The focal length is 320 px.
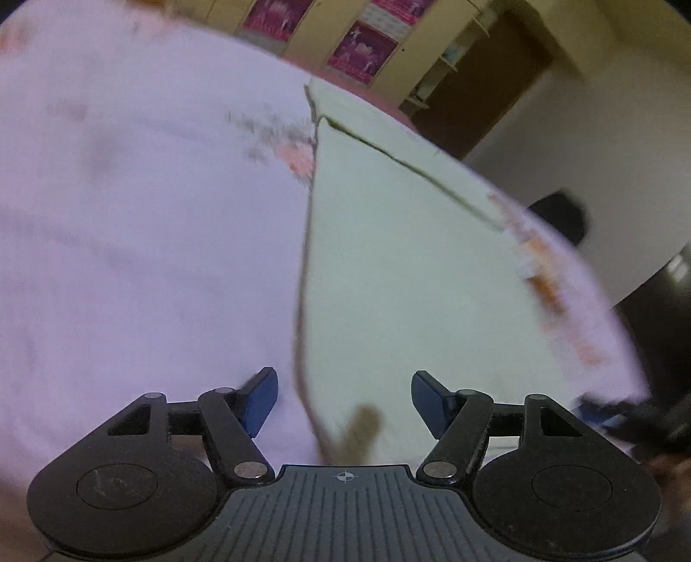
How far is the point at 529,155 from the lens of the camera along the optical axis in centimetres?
256.7

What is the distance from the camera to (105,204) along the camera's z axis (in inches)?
5.40

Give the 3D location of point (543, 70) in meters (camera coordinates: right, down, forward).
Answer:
(2.175, -2.496, 2.260)

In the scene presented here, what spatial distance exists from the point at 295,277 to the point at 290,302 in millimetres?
20

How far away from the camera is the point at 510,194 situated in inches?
107.95

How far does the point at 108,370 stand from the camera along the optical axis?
0.101 m

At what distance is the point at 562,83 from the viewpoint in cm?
216.9

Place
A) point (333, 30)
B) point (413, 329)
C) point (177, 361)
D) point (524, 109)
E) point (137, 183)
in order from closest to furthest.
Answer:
point (177, 361), point (137, 183), point (413, 329), point (333, 30), point (524, 109)

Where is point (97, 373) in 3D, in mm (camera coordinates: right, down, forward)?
(-101, 31, 97)

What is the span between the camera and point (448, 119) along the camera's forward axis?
287.5 centimetres

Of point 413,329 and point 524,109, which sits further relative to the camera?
point 524,109

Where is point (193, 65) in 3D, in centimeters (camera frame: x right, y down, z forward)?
(-18.1, -27.7, 26.8)

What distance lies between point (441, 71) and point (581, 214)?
187.9 centimetres

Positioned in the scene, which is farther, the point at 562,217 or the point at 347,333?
the point at 562,217

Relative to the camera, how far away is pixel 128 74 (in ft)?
0.660

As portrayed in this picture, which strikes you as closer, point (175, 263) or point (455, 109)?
point (175, 263)

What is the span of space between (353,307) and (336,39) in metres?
2.675

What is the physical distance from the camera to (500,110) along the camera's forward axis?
2739 millimetres

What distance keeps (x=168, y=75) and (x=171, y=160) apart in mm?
161

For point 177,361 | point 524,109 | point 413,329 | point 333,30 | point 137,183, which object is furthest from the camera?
point 524,109

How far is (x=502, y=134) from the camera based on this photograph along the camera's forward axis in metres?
2.883

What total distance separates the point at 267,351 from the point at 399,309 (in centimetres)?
10.9

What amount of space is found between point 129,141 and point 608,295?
2.720 m
